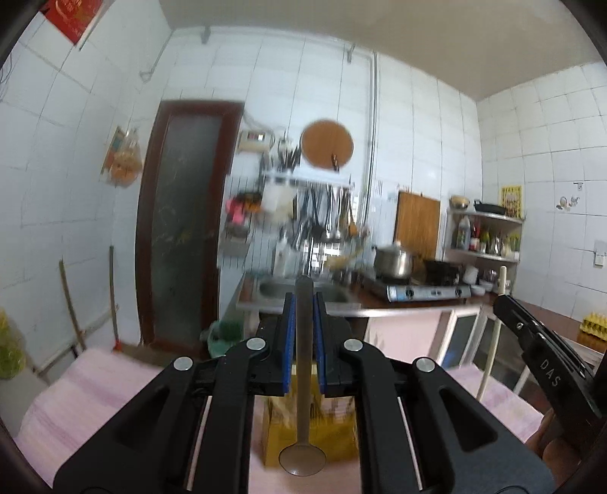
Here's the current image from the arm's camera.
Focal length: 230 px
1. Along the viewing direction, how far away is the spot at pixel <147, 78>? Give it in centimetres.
118.8 cm
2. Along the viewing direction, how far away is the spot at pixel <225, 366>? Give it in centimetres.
6.4 cm
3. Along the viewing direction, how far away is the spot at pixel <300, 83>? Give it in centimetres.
142.6 cm
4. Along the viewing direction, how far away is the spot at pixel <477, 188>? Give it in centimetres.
180.4 cm
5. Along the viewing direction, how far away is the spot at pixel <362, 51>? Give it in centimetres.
146.5 cm
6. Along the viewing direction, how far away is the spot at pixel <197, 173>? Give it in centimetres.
139.5 cm
